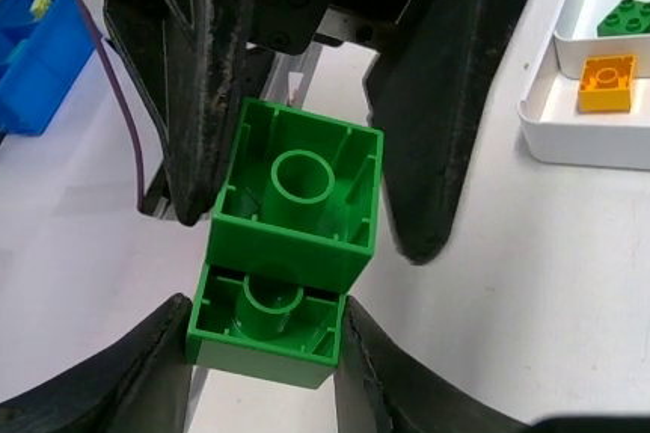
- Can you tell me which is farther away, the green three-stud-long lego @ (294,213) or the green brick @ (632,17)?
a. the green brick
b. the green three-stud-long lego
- a. the green brick
